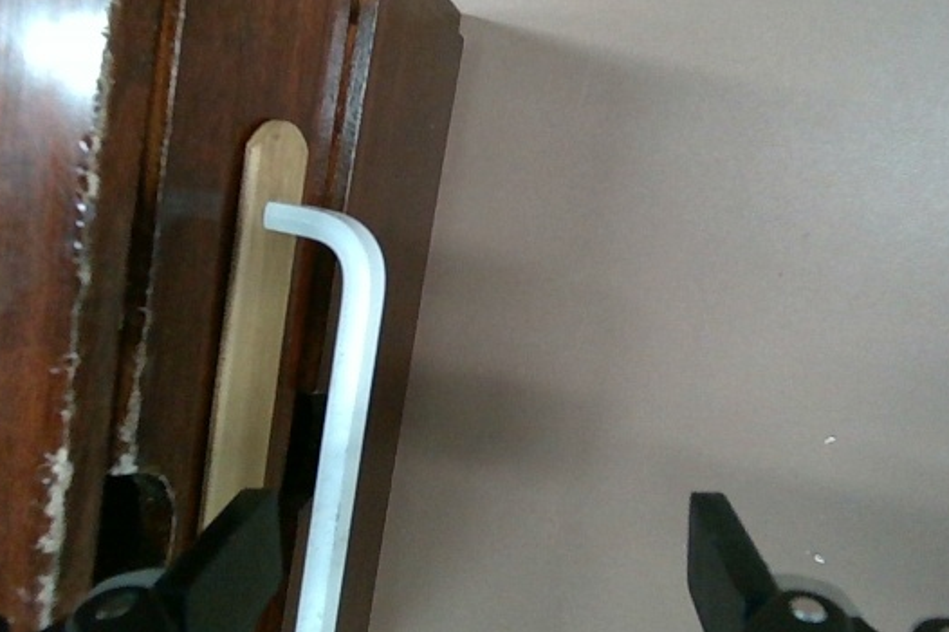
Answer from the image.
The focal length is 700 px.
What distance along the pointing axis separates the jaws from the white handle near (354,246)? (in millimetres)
About 16 millimetres.

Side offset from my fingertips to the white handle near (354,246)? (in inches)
Roughly 1.3 inches left for the white handle near (354,246).

